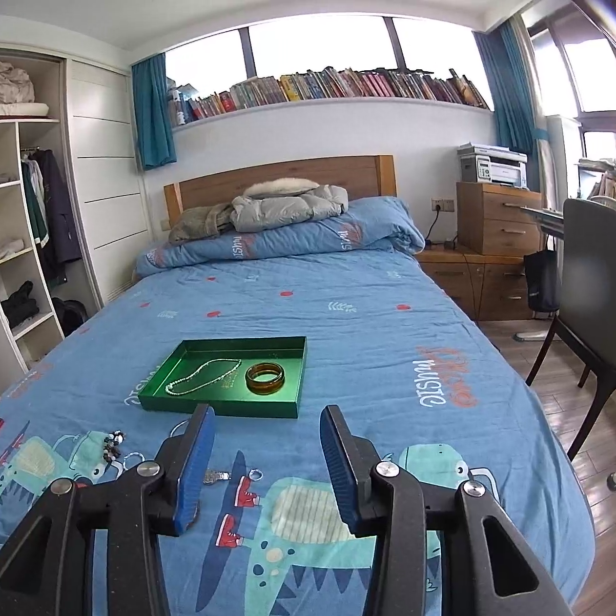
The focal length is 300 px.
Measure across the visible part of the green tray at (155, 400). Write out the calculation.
Real size ≈ 30.7 cm
Opposite edges: (153, 375), (302, 377)
Size in the image = sqrt((302 - 153)^2 + (377 - 375)^2) = 149 px
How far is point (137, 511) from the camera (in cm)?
5.9
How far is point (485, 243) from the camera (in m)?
1.359
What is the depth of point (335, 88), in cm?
144.4
